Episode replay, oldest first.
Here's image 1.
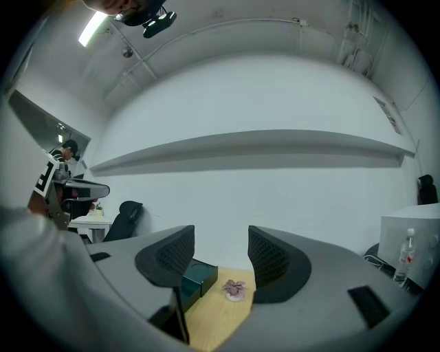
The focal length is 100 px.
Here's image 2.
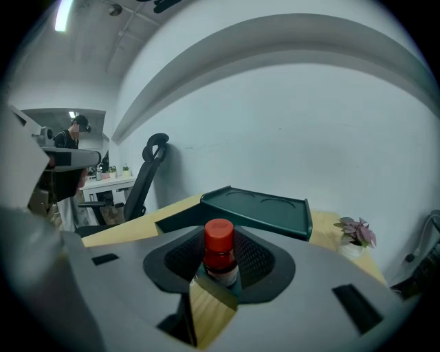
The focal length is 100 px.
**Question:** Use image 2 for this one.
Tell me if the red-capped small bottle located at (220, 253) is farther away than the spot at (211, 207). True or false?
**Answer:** false

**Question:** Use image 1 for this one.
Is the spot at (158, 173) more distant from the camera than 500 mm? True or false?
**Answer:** true

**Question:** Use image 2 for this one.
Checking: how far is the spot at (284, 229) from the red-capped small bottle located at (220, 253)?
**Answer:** about 113 mm

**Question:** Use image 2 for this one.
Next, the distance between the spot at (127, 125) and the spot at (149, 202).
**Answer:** about 1214 mm

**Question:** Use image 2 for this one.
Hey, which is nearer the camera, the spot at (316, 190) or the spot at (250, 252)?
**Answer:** the spot at (250, 252)

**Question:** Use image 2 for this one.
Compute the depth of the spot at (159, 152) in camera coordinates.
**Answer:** about 649 mm

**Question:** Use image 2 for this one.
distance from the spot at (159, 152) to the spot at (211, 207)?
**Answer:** about 614 mm

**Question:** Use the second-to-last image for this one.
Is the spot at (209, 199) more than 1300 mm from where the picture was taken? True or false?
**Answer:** false

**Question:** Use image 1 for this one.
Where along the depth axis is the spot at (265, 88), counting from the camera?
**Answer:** about 601 mm

